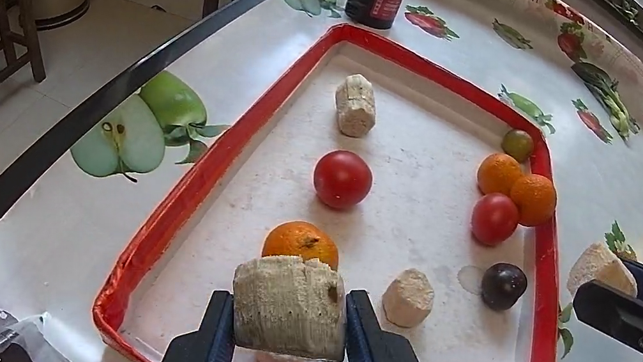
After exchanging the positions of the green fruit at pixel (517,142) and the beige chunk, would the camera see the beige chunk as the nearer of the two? no
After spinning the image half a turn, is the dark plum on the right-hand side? no
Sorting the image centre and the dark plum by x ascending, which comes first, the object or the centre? the centre
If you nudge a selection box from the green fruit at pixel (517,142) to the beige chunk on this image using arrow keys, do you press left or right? left
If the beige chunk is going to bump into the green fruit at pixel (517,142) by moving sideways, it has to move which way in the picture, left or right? right
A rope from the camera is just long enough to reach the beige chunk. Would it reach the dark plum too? no
